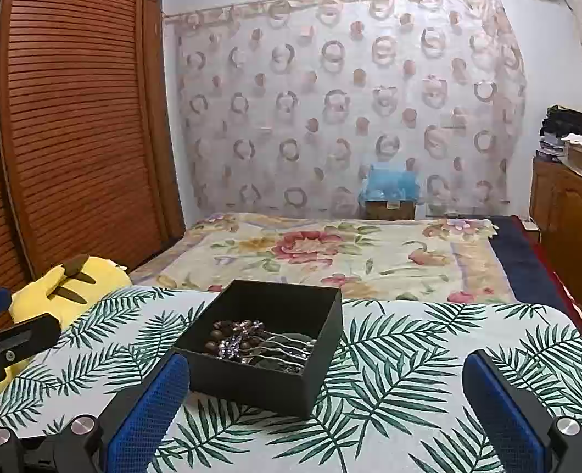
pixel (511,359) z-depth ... 11 in
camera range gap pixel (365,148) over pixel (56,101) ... 48 in
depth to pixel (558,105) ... 59 in
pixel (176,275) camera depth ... 43 in
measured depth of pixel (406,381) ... 11 in
